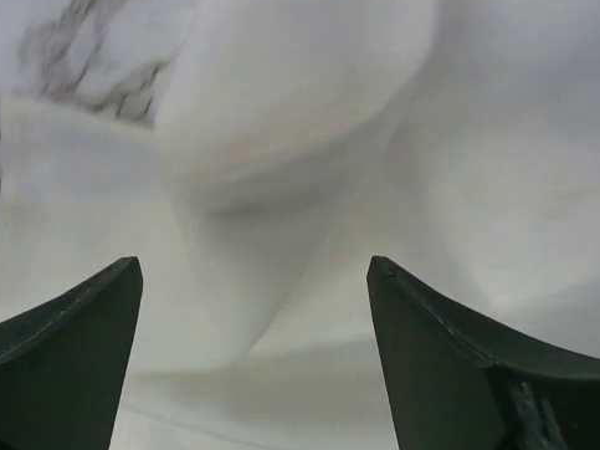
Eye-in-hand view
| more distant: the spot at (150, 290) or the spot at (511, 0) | the spot at (150, 290) |
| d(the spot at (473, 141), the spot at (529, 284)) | 2.7 in |
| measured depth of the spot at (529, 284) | 8.6 in |
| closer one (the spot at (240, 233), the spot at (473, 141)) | the spot at (473, 141) |
